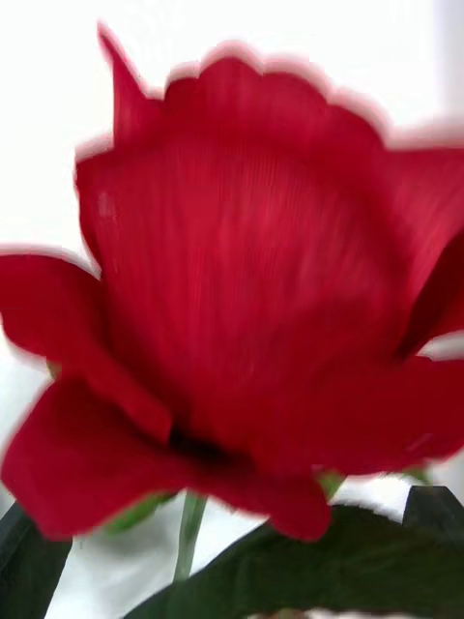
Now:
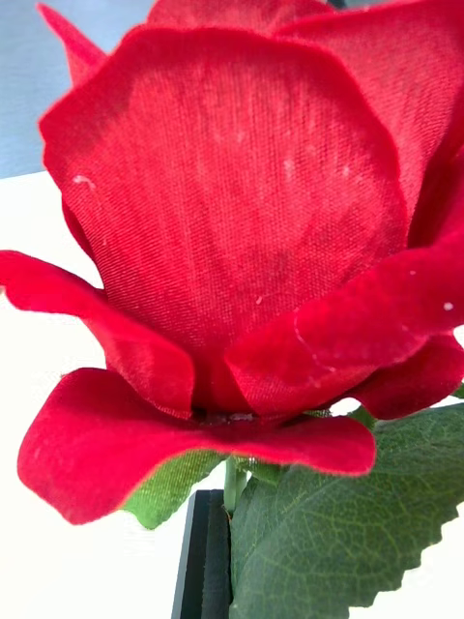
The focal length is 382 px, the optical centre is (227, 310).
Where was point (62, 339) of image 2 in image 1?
out of view
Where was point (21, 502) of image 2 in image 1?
out of view
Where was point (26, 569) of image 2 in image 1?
[426, 73]
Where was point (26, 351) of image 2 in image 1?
out of view
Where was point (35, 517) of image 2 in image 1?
out of view
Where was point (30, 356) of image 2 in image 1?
out of view
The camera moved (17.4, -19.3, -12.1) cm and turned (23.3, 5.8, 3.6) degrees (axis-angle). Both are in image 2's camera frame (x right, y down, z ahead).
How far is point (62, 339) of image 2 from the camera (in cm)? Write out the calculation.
In image 1: out of view, so can't triangulate
Depth ≈ 29.6 cm
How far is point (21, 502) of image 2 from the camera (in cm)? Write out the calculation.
In image 1: out of view, so can't triangulate
Depth ≈ 26.0 cm
